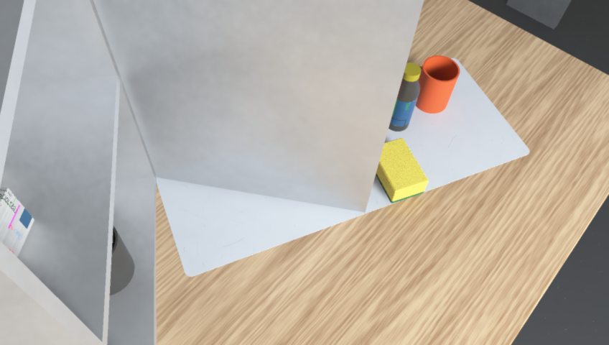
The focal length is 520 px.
What's the distance to the sponge @ (400, 172) from the camera position?

It's roughly 33.3 inches from the lens.

Next, the distance between the mug @ (434, 88) and the bottle @ (406, 98).

About 3.1 inches, straight-line.

For the log: distance between the spot at (123, 287) and the sponge @ (400, 172)?

Best guess: 18.0 inches.

How far away from the viewer does the mug @ (434, 88) sit?

I'd say 36.1 inches.

the depth at the spot at (123, 287)?

I'd estimate 29.1 inches.

From this vantage point, how far off is the bottle @ (406, 98)?

The camera is 34.1 inches from the bottle @ (406, 98).

Camera-to-spot at (561, 118) range?

38.4 inches from the camera.

What's the z-distance of the spot at (332, 205) from the camera?

I'd say 33.1 inches.

